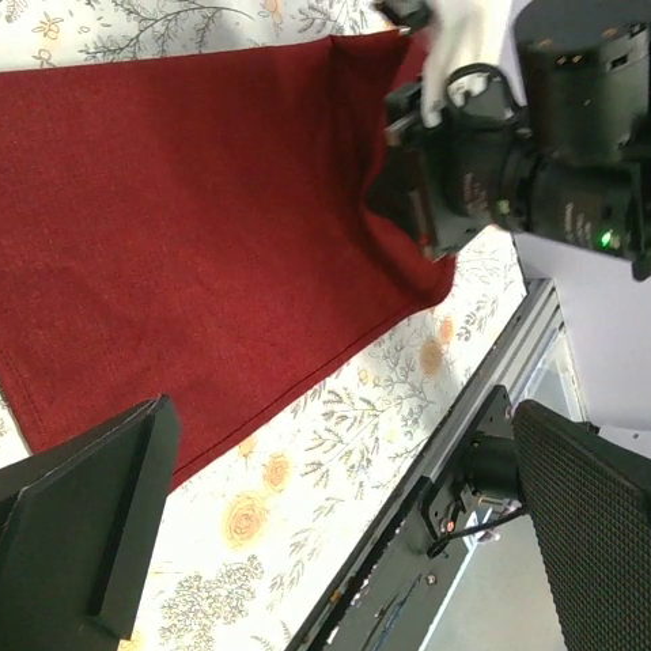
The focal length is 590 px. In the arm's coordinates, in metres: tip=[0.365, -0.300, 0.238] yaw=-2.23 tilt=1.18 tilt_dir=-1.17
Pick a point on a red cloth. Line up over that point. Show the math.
Red cloth: pixel (171, 264)
Going straight down, the gripper lands at: (12, 387)
Offset right in the picture ~ 0.088 m
Offset up in the picture ~ 0.074 m
Picture right, in the arm's axes = (cos(yaw), sin(yaw)) = (cos(-2.23), sin(-2.23)) = (-0.612, -0.790)
Picture up, in the arm's axes = (-sin(yaw), cos(yaw)) = (0.790, -0.612)
Move = offset right * picture right + offset up * picture up = 0.088 * (-0.612, -0.790) + 0.074 * (0.790, -0.612) = (0.005, -0.115) m
Goal = tip + move = (0.365, -0.300) + (0.005, -0.115) = (0.370, -0.415) m
Distance to move = sqrt(0.005**2 + (-0.115)**2) = 0.115 m
Lined up before the move (within 0.02 m)? 0.115 >= 0.02, so no
